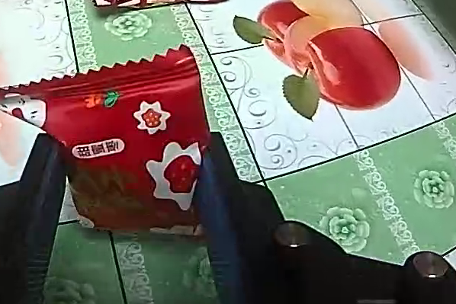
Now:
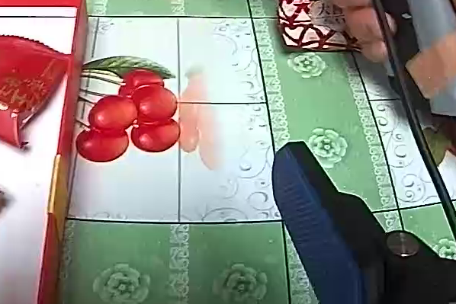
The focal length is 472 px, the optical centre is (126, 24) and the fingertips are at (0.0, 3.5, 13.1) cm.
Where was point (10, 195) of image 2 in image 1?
out of view
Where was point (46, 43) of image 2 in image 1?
out of view
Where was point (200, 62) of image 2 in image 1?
[0, 43]
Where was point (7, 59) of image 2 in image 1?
out of view
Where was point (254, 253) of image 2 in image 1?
[73, 261]
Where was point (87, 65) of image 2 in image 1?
out of view
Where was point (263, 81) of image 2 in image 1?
[74, 51]
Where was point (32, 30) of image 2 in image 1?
out of view
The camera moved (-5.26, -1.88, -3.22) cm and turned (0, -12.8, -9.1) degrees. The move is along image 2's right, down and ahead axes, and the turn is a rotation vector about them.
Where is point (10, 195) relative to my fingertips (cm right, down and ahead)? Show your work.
Same point in image 1: out of view, so can't triangulate
Estimated depth ≈ 19.0 cm
Right of the camera ≈ -5.0 cm
Down from the camera ≈ 7.4 cm
Offset = (right, down, depth) - fingertips = (-5.0, 7.4, 19.0) - (0.0, 3.5, 13.1) = (-5.0, 3.9, 5.9) cm
If I closed now, would that point be between the fingertips? no
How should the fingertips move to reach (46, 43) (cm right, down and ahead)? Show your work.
Same point in image 1: out of view, so can't triangulate
Estimated depth ≈ 25.8 cm
Right of the camera = (x - centre x) × depth / focal length = (46 - 126) × 25.8 / 472 = -4.4 cm
Down from the camera = (y - centre y) × depth / focal length = (43 - 24) × 25.8 / 472 = 1.0 cm
Offset = (right, down, depth) - fingertips = (-4.4, 1.0, 25.8) - (0.0, 3.5, 13.1) = (-4.4, -2.5, 12.7) cm
If I closed now, would that point be between the fingertips? no
